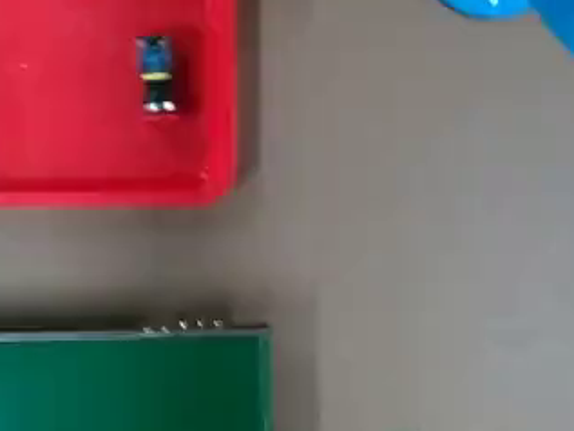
Straight-line distance, point (167,145) to point (444,149), in metres?
=> The distance is about 0.257m.
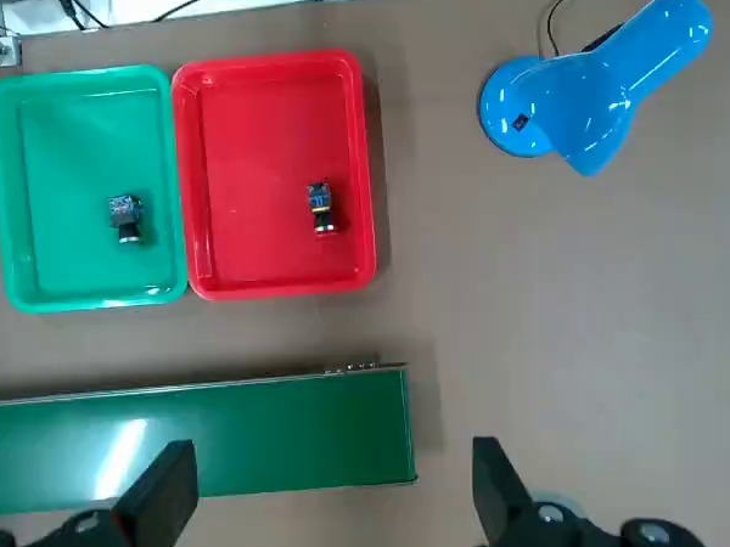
Straight-line distance, point (643,190) to point (318,264), in metres?
=> The distance is about 0.478m.
